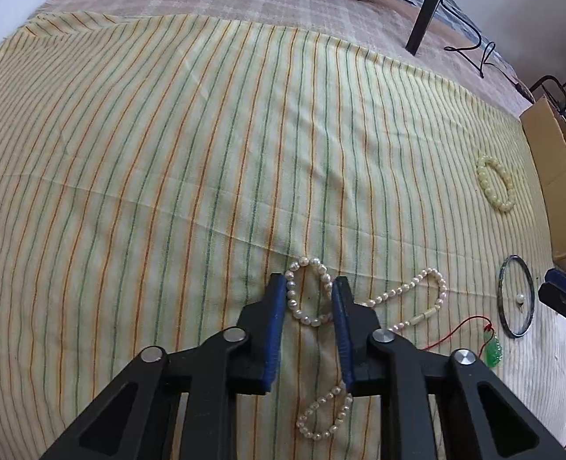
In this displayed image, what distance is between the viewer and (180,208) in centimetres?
11.8

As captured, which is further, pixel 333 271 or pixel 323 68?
pixel 323 68

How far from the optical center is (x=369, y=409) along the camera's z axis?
0.108m

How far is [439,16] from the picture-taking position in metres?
0.414

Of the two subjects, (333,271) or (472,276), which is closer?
(333,271)

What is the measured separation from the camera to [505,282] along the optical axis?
15.7cm

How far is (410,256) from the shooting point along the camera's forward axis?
14.1 cm

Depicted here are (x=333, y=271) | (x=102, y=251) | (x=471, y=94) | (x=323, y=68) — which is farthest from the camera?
(x=471, y=94)

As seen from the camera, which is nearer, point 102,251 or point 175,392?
point 175,392

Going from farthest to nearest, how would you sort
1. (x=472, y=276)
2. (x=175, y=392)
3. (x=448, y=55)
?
(x=448, y=55) > (x=472, y=276) > (x=175, y=392)

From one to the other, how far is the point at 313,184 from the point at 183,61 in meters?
0.121

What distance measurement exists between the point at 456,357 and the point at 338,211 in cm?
9.4

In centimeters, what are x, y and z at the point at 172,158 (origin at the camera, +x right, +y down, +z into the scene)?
(-5.6, -3.5, 12.4)

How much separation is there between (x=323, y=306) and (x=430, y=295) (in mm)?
67

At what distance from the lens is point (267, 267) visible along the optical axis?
12.0 cm

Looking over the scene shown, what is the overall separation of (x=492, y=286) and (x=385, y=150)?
5.01 inches

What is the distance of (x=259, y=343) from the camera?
0.078m

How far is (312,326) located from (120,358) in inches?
3.43

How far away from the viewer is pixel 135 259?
106 mm

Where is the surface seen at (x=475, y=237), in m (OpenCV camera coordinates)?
(0.138, 0.007, 0.160)

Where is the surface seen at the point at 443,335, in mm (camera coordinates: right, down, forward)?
(91, 63, 129)

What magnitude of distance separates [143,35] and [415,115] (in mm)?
223

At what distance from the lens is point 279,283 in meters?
0.110
